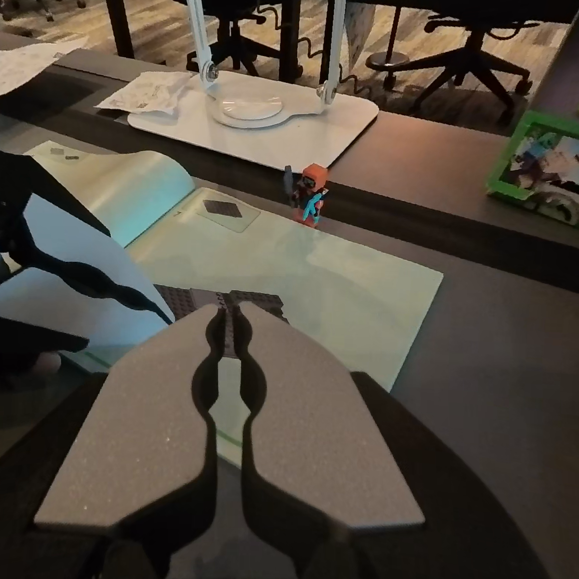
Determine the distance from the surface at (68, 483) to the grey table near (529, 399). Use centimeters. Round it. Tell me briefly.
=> approx 22 centimetres
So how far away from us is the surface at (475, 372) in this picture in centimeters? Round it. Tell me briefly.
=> 23 centimetres.
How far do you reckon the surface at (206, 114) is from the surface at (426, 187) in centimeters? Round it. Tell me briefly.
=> roughly 23 centimetres
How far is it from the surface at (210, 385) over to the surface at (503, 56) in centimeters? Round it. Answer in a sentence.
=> It comes to 320 centimetres.
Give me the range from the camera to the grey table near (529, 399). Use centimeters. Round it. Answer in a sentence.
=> It's 22 centimetres away.
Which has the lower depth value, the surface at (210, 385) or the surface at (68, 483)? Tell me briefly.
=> The surface at (68, 483).
